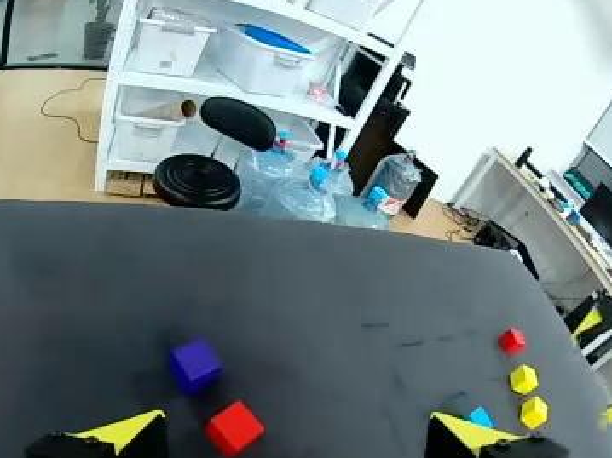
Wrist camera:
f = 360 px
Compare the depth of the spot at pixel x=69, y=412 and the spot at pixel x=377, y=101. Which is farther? spot at pixel x=377, y=101
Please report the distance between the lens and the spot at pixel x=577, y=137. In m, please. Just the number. 2.52
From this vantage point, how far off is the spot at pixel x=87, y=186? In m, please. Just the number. 1.44
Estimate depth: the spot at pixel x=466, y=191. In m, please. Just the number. 2.81
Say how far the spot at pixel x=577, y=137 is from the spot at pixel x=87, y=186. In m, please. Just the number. 3.69
